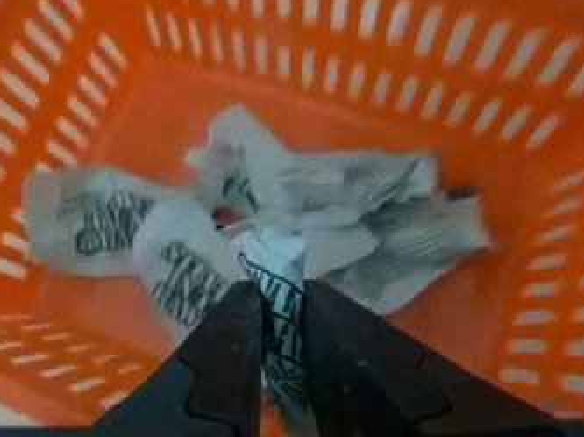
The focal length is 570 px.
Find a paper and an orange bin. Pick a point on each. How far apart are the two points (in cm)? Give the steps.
Paper: pixel (86, 202), depth ≈ 16.0 cm
Orange bin: pixel (172, 9), depth ≈ 15.4 cm
Difference in the image plane ≈ 5.8 cm
Depth difference = 16.0 - 15.4 = 0.6 cm
Total distance = sqrt(difference in the image plane^2 + depth difference^2) = sqrt(5.8^2 + 0.6^2) = 5.8 cm
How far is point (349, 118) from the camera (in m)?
0.163
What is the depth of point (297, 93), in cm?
16.6
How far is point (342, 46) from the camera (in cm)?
14.1
